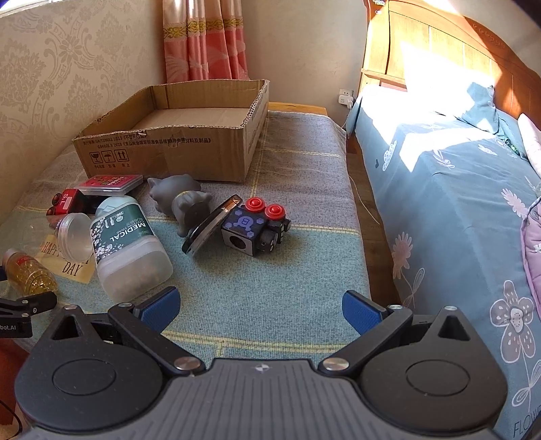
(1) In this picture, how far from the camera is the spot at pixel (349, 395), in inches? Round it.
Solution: Looks like 2 in.
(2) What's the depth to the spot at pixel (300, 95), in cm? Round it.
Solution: The spot at pixel (300, 95) sits about 137 cm away.
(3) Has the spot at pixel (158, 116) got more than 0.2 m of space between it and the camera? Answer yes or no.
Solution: yes
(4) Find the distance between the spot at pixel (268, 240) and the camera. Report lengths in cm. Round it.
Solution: Depth: 22 cm.
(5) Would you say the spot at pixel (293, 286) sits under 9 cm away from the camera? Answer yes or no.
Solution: no
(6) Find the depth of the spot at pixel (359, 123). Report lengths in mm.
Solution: About 1180 mm.
